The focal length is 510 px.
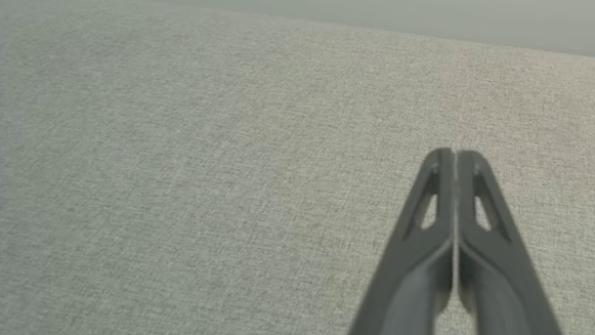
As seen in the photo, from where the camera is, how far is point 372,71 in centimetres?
38.9

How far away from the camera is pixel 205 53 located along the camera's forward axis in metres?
0.43

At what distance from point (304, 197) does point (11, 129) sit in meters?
0.20

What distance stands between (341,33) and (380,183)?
8.18 inches

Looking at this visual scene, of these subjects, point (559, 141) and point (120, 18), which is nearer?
point (559, 141)

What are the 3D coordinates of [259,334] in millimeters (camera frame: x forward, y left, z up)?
(242, 15, -74)

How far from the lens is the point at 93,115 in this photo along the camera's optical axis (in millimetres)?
374

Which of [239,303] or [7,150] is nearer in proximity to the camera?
[239,303]

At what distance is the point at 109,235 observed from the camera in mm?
295

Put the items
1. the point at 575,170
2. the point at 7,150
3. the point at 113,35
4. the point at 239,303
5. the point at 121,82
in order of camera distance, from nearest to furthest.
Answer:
1. the point at 239,303
2. the point at 575,170
3. the point at 7,150
4. the point at 121,82
5. the point at 113,35

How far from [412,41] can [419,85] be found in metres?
0.08

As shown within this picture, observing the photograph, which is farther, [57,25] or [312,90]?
[57,25]

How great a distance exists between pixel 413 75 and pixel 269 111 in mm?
113

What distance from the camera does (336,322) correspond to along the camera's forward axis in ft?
0.79

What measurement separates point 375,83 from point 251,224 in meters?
0.15

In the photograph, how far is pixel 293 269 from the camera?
0.860ft

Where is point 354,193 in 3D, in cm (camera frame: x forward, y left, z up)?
(29.2, -3.3, -1.5)

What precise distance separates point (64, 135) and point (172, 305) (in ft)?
0.52

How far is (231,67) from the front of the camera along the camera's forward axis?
1.331ft

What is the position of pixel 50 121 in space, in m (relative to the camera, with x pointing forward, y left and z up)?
(0.374, 0.155, 0.032)

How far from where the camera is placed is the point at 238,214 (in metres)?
0.29

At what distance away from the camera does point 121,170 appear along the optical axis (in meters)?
0.33

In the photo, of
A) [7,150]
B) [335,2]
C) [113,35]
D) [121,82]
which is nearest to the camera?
[7,150]
